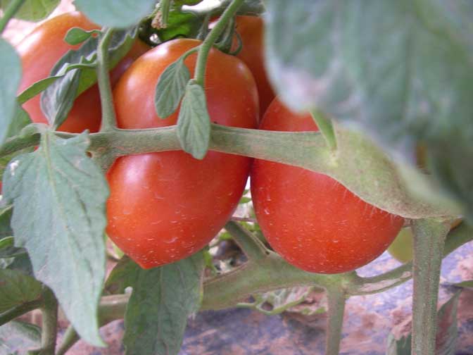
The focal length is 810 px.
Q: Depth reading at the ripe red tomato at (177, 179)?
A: approximately 264 millimetres
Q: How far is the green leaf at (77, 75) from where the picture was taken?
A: approximately 267 millimetres
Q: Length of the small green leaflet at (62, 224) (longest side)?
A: approximately 58 millimetres
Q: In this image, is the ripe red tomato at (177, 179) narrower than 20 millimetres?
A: no
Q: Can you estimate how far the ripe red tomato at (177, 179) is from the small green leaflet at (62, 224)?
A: approximately 55 millimetres
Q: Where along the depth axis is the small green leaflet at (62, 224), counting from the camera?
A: approximately 217 millimetres
